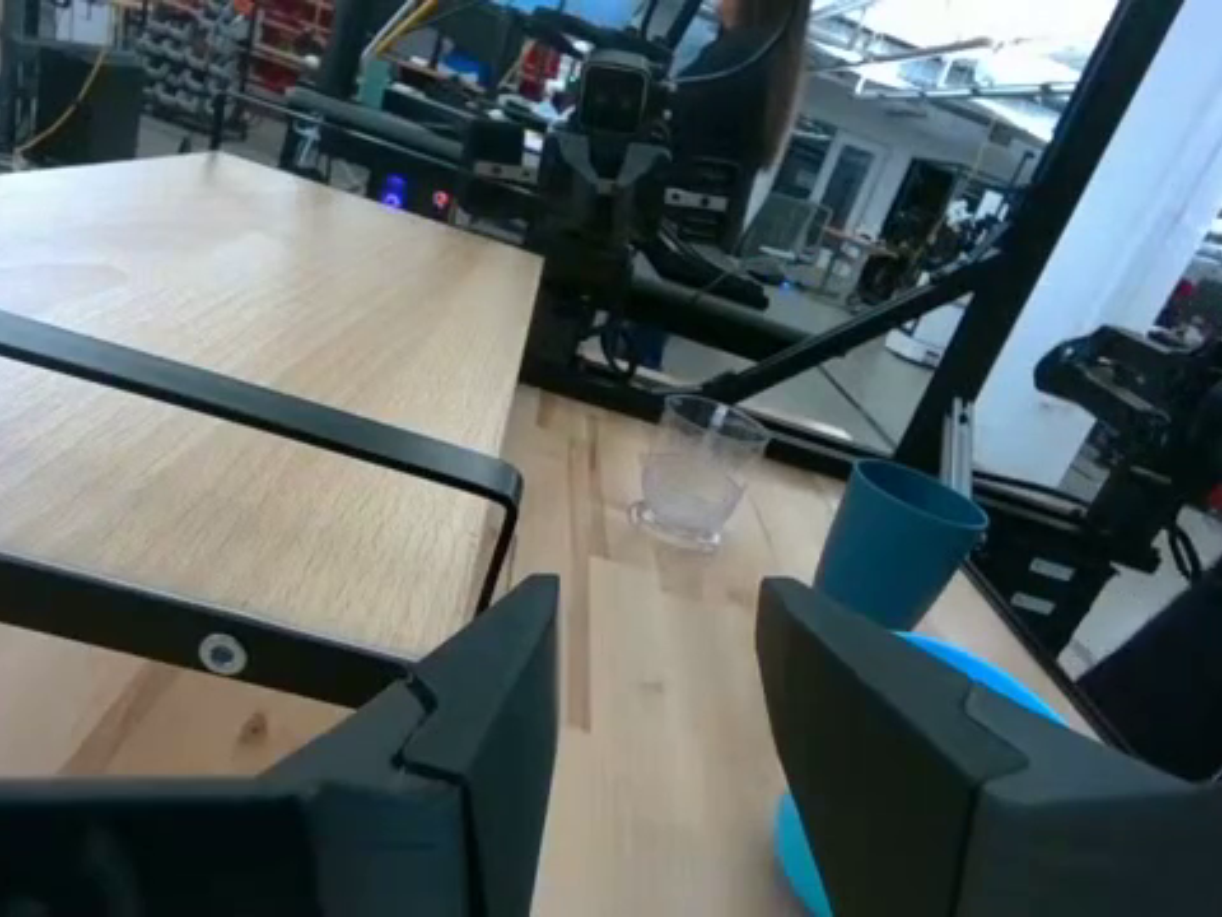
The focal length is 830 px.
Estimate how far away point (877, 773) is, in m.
0.07
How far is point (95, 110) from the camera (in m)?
3.17
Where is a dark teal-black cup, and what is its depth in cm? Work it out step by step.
Position in the image: (902, 541)
Opposite edges: (837, 515), (953, 573)
Span in pixels = sqrt((953 - 837)^2 + (573 - 515)^2) = 130 px
Real span ≈ 7.5 cm
Distance = focal length * real span / span in pixels = 830 * 7.5 / 130 = 47.9 cm
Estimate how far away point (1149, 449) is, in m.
0.78
